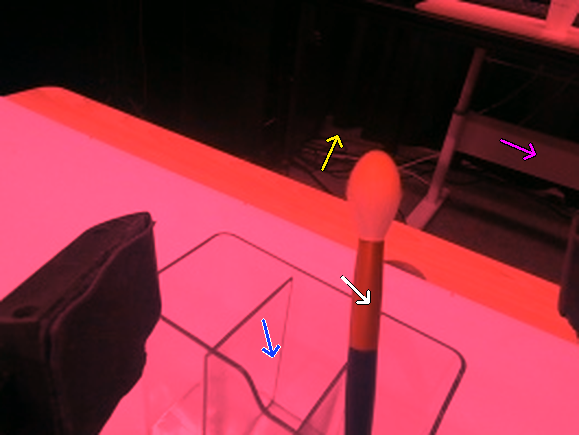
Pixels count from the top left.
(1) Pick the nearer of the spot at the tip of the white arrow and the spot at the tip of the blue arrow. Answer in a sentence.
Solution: That would be the spot at the tip of the white arrow.
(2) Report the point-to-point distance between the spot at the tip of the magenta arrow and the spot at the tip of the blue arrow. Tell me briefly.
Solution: Straight line: 1.57 m.
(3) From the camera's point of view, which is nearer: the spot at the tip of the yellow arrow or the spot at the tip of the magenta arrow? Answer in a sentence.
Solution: It's the spot at the tip of the magenta arrow.
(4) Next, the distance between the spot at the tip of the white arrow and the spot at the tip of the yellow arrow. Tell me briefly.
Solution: 2.01 m or so.
